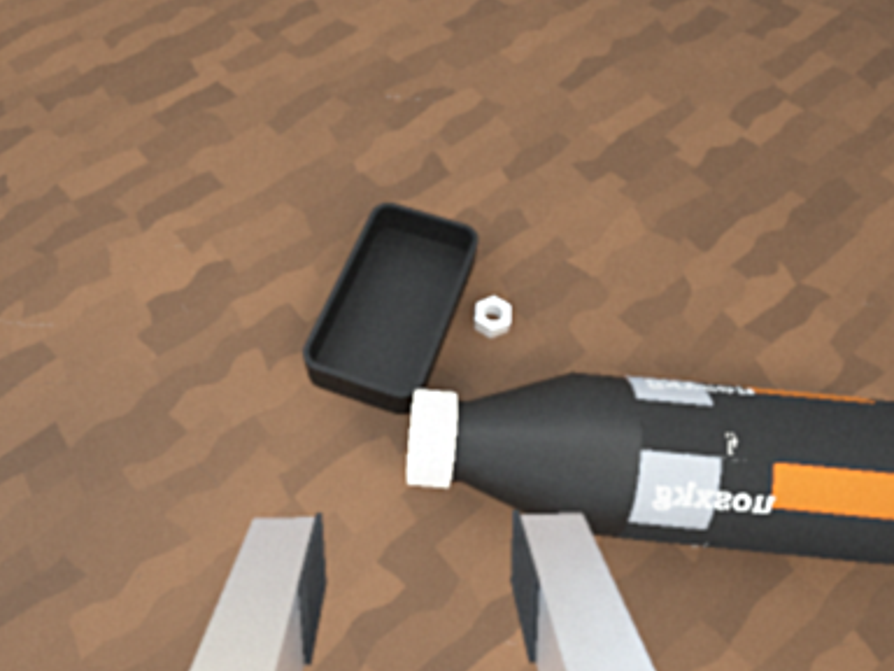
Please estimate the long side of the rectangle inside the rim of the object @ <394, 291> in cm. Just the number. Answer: 8
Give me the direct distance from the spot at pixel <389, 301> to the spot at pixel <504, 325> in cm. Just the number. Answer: 5
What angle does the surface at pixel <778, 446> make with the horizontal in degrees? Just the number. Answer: 6
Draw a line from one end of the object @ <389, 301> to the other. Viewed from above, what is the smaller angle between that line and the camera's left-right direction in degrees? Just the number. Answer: 72
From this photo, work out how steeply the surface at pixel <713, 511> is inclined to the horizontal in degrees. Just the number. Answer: 53
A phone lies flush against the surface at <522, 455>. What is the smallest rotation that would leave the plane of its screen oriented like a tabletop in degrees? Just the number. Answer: 36
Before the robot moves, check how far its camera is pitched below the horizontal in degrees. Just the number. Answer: 60
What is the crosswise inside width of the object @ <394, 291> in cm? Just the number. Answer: 4
